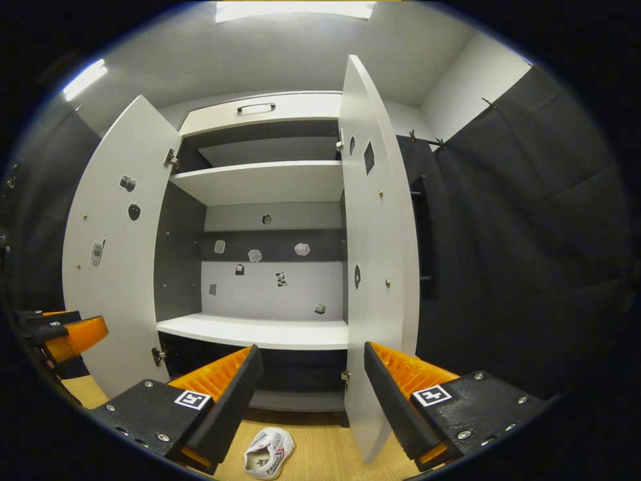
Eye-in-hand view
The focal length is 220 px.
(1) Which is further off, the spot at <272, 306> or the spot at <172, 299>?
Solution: The spot at <272, 306>.
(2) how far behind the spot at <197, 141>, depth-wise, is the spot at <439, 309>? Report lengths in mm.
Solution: 251 mm.
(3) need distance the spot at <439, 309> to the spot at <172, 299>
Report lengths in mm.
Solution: 996 mm.
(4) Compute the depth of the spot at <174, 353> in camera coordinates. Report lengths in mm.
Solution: 424 mm.
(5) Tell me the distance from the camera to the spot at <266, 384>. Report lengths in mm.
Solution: 456 mm.
